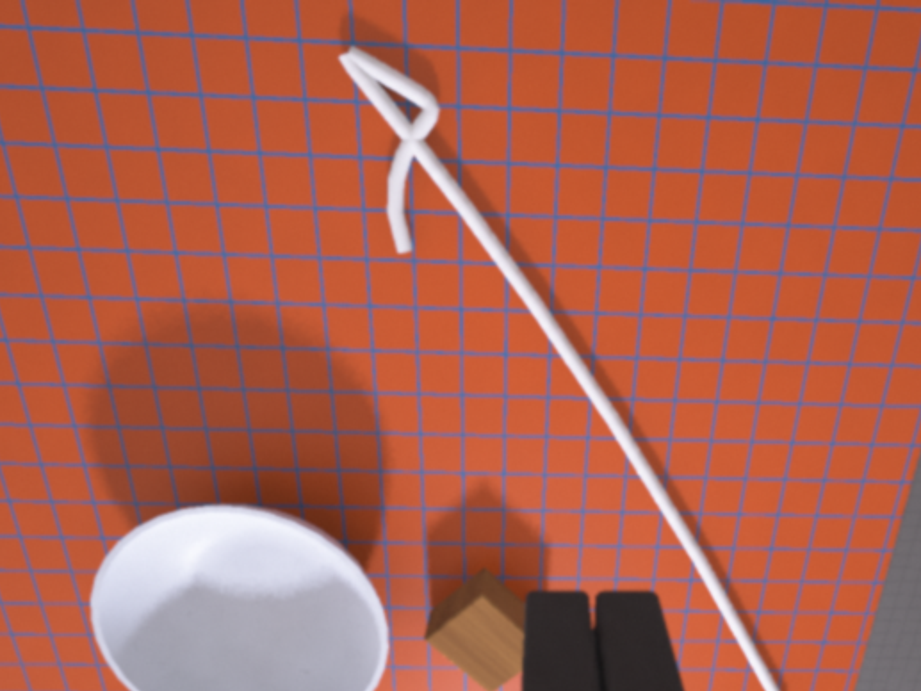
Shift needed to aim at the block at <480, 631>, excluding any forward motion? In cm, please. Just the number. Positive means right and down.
(-4.1, 11.3)
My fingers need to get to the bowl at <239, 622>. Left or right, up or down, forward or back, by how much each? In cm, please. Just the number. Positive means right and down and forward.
(-16.6, 12.1, 14.8)
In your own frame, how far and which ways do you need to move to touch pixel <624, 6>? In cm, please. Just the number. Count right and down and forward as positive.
(1.9, -14.8, 16.0)
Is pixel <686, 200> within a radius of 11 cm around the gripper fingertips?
no
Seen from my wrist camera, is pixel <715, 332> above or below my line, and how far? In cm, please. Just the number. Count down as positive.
-2.7
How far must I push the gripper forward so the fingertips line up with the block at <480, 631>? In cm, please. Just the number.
13.2
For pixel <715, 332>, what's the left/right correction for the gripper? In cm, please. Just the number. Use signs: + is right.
6.5
